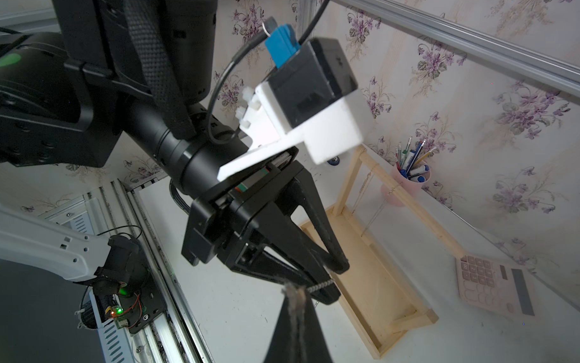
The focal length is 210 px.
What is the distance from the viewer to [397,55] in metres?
0.581

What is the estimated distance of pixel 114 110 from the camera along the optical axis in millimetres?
156

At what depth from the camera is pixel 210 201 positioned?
0.416ft

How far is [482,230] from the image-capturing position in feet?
2.029

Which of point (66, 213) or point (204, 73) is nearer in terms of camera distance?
point (204, 73)

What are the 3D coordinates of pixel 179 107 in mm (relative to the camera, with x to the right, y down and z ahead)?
(-69, -43, 135)

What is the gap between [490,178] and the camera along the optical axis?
21.47 inches

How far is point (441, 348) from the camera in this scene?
0.446 meters

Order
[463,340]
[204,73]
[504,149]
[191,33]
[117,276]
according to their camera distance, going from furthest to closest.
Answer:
[504,149] > [463,340] > [117,276] > [204,73] > [191,33]

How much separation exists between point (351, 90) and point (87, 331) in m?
0.651

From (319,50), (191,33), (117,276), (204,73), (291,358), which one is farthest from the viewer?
(117,276)

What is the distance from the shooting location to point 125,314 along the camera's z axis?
0.453 meters

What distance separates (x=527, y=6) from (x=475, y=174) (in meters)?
0.348

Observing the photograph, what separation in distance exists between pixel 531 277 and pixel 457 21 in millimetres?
577

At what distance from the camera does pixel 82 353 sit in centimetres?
42.8

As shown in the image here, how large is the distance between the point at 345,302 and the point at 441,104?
52.7 cm

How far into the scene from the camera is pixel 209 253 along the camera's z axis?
142 millimetres

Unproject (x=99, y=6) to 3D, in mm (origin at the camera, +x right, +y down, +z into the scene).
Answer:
(-90, -77, 102)

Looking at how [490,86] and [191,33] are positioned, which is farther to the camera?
[490,86]

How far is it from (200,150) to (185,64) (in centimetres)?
5.3

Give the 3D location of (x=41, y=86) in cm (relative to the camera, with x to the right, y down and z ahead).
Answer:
(-15.1, -5.4, 13.2)

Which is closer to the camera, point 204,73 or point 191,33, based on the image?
point 191,33

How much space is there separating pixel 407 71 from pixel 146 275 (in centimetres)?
82.0
